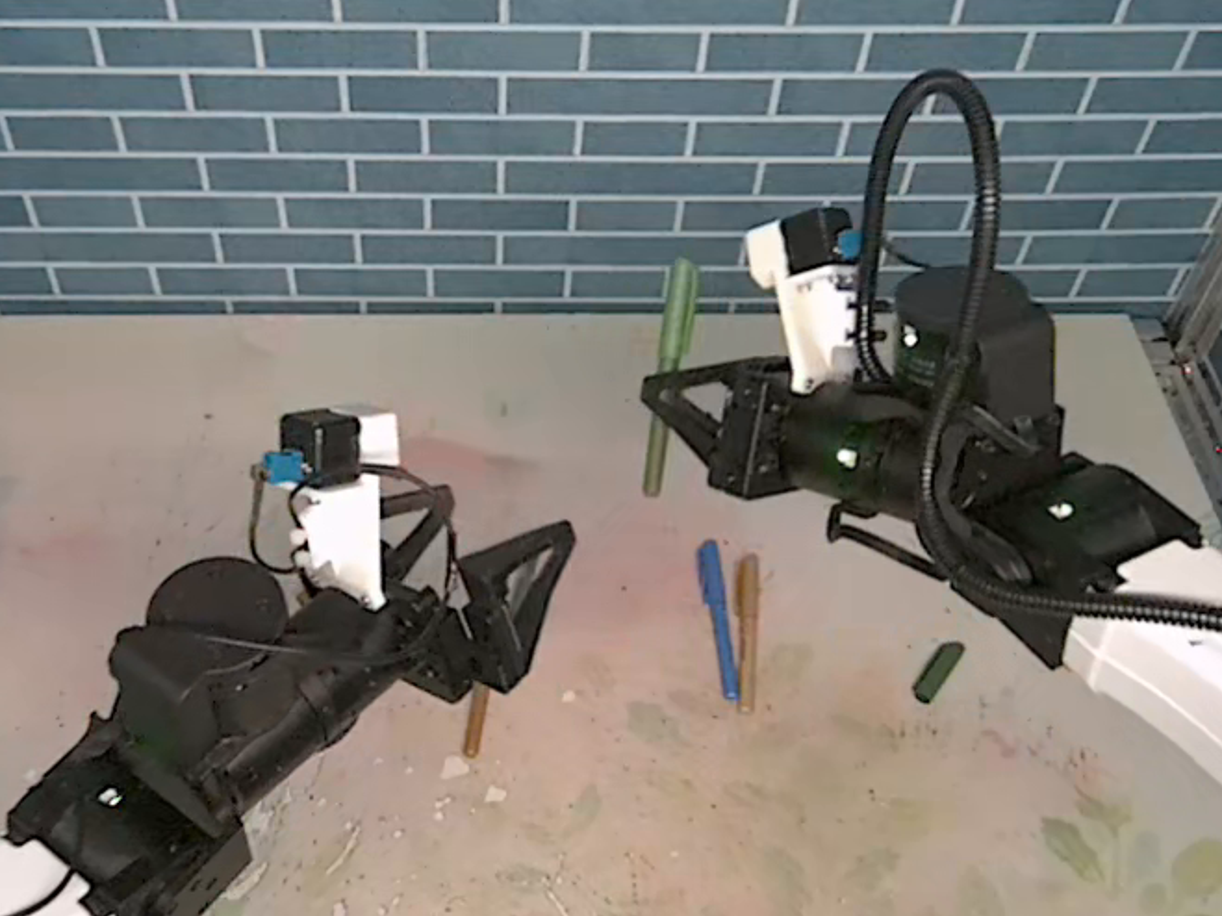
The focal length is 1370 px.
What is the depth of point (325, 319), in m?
1.255
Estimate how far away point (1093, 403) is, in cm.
120.5
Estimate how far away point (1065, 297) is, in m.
1.263
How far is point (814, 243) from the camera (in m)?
0.683
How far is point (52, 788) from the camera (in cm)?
57.5
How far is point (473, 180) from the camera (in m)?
1.143
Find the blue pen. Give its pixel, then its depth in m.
(709, 564), 1.068 m
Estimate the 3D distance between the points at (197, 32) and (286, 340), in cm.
31.0
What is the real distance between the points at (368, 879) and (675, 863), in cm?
20.7
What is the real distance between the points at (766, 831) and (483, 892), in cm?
19.9
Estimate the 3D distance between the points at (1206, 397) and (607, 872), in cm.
74.9
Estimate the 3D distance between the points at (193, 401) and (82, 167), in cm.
21.5
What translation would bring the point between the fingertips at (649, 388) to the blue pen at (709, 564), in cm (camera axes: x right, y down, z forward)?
8.0, 12.4, 29.6
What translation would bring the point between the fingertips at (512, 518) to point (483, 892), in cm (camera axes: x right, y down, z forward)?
-1.7, 25.8, 18.9
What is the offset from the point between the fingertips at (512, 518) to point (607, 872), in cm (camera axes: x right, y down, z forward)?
6.7, 24.9, 20.2
